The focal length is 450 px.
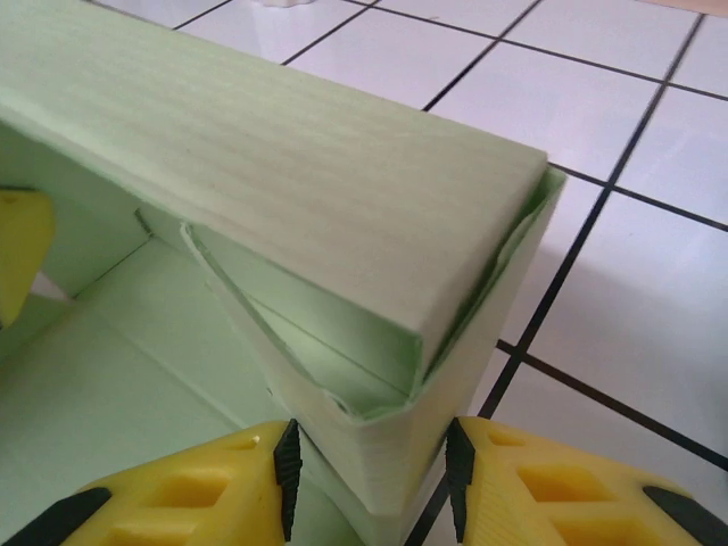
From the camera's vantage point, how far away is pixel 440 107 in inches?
9.52

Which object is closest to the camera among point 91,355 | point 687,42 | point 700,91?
point 91,355

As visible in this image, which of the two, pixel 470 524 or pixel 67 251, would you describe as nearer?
pixel 470 524

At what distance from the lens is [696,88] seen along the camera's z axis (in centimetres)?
24.3

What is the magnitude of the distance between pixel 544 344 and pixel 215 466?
120 mm

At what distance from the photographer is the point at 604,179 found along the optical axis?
203 millimetres

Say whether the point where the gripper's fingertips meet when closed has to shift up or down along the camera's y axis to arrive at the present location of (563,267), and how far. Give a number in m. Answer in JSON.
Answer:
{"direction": "up", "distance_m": 0.038}

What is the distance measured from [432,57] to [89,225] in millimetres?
215

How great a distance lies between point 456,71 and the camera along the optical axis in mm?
263

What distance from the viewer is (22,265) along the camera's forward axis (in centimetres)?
13.2

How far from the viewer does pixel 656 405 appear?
0.140m

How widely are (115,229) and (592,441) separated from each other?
18.2 centimetres

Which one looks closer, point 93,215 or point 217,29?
point 93,215

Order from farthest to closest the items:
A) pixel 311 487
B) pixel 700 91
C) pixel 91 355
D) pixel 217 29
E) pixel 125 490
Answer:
pixel 217 29 → pixel 700 91 → pixel 91 355 → pixel 311 487 → pixel 125 490

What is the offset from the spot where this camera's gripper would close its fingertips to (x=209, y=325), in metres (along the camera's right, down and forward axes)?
(-0.059, -0.017, 0.072)

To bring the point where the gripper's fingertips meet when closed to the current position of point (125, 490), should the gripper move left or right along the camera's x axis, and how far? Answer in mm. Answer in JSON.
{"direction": "left", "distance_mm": 36}

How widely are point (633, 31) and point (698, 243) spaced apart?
0.182 metres

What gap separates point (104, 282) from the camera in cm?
17.7

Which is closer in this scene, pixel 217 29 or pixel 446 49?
pixel 446 49

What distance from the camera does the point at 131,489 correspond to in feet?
0.209

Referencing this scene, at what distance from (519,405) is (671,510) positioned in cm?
8.7

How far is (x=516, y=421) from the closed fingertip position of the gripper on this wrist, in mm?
66

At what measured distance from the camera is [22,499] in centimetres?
13.1

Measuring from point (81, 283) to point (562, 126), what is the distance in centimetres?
23.1

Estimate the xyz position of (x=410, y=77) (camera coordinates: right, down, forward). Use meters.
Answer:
(0.027, -0.116, 0.260)

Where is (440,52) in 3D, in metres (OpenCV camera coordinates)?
(0.048, -0.139, 0.277)

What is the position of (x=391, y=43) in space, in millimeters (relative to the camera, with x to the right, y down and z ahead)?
(18, -150, 287)
